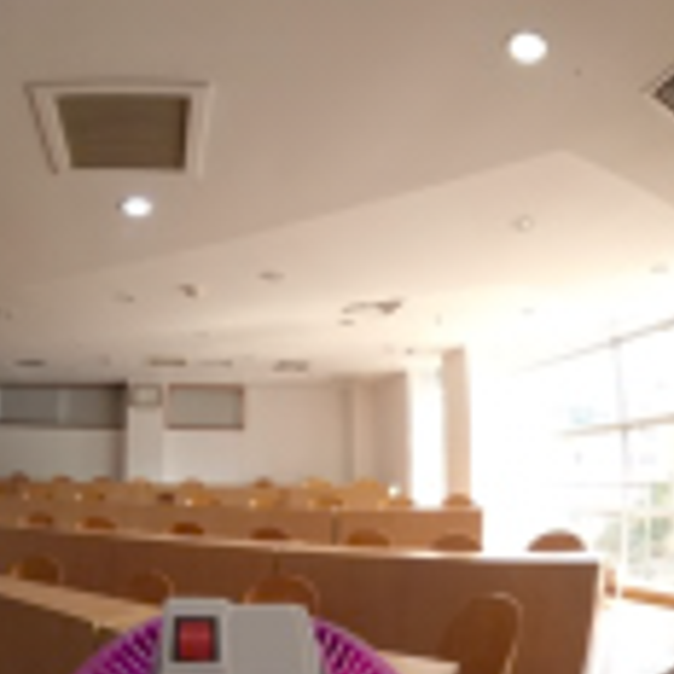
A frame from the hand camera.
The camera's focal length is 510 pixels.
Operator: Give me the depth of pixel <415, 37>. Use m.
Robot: 1.18
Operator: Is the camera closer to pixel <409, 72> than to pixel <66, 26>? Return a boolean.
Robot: False
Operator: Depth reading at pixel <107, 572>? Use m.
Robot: 2.69
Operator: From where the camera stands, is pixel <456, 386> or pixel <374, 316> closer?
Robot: pixel <374, 316>
